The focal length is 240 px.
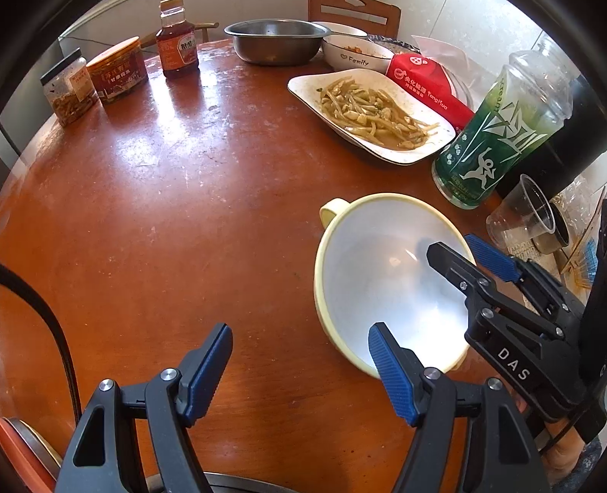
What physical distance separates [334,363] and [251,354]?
0.055m

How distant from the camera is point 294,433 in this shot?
0.116 metres

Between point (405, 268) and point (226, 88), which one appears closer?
point (405, 268)

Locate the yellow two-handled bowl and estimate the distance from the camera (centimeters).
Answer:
(374, 280), 15.5 centimeters

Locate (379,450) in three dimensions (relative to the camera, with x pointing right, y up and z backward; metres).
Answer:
(0.056, -0.145, -0.114)

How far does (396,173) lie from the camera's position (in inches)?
8.38

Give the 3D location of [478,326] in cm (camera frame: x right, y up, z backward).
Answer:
(8.0, -3.5, -8.0)

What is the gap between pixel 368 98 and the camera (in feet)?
0.798

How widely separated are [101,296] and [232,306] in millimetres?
115

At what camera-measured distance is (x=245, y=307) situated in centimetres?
14.7

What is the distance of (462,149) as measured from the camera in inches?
6.57

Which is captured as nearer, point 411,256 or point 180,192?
point 411,256

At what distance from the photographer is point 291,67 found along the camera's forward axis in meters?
0.290

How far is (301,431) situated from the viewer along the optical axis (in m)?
0.117

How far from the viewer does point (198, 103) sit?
231 mm

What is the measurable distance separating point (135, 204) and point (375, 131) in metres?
0.240

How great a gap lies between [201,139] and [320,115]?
119 millimetres

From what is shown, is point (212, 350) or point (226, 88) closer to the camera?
point (212, 350)
